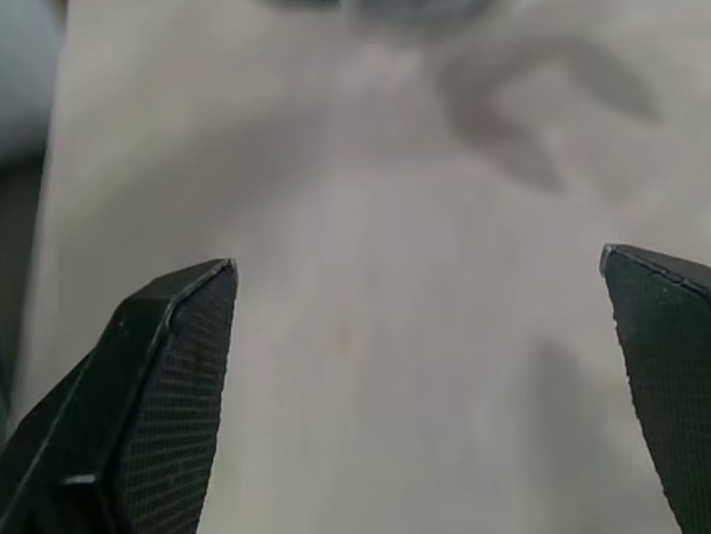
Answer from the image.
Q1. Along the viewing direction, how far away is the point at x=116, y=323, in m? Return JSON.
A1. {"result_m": 0.076}

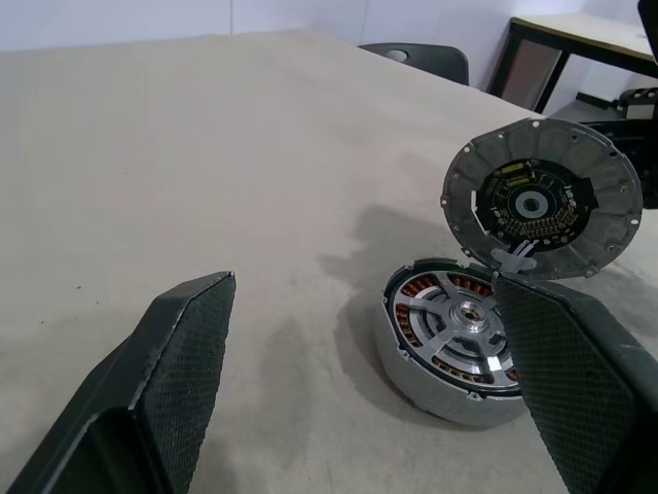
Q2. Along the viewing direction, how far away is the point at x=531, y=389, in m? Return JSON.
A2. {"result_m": 0.086}

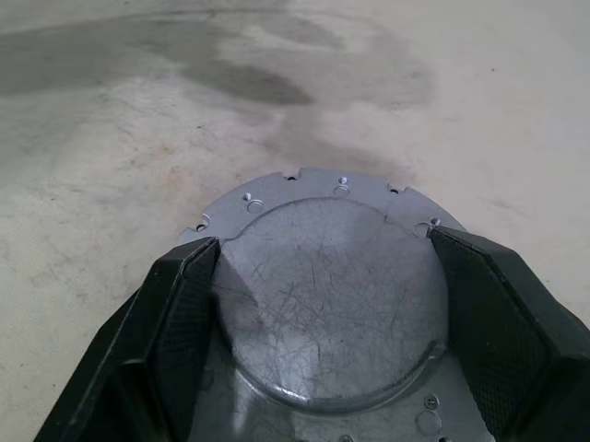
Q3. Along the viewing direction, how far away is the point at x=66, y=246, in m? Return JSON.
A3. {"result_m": 0.135}

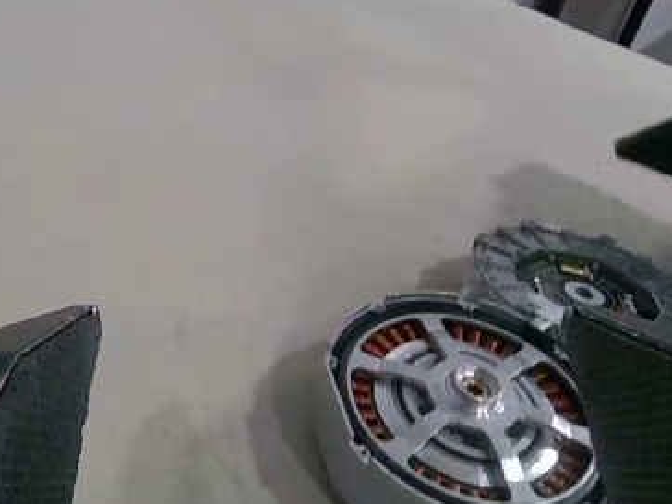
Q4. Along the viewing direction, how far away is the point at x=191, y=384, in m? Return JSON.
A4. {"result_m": 0.229}

